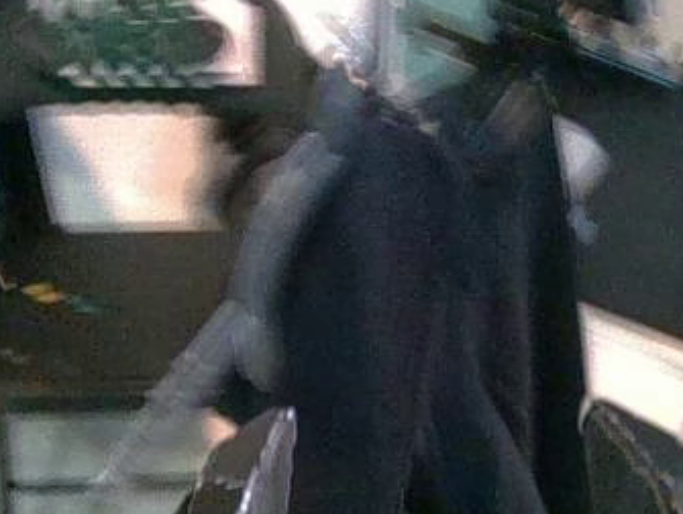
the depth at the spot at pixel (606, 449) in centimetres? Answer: 10.0
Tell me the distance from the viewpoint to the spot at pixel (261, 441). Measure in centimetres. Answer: 9.8
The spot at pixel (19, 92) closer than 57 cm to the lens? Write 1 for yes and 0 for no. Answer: 0
